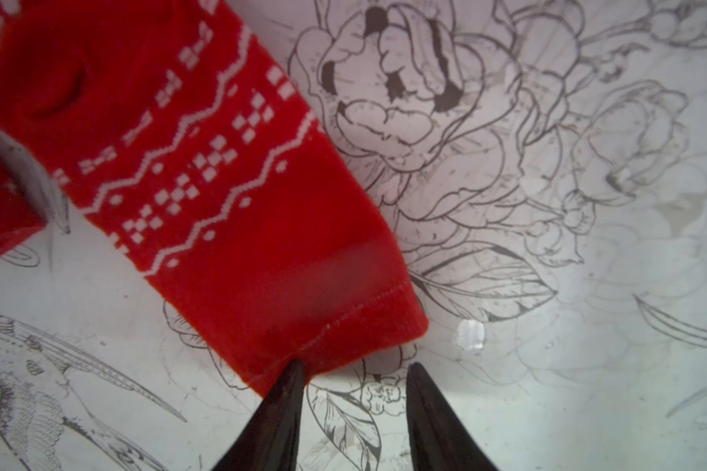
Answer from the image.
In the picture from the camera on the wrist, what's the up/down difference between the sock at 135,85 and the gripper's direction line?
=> 0.086 m up
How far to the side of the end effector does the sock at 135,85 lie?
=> 0.064 m to the left
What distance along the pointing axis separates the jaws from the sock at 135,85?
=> around 0.025 m
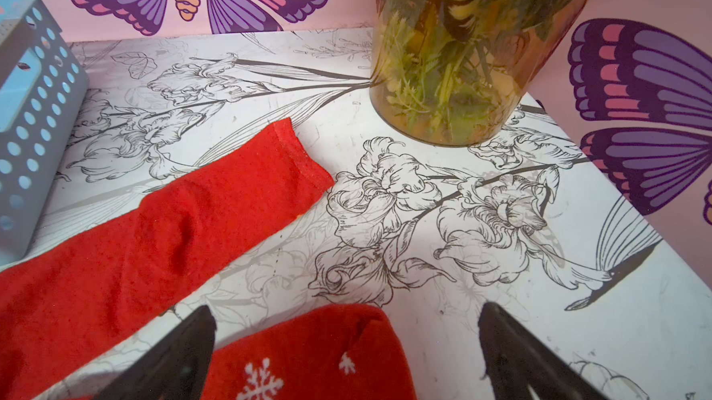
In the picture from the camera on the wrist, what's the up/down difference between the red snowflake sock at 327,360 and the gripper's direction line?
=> 0.061 m down
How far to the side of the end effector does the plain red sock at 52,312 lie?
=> 0.165 m to the left
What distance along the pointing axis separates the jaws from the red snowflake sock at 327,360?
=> around 0.023 m
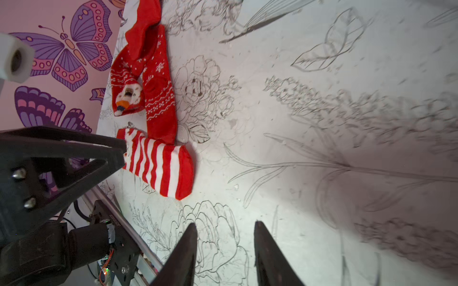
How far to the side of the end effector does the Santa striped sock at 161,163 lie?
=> 0.101 m to the left
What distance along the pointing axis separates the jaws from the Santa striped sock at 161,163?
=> around 0.148 m
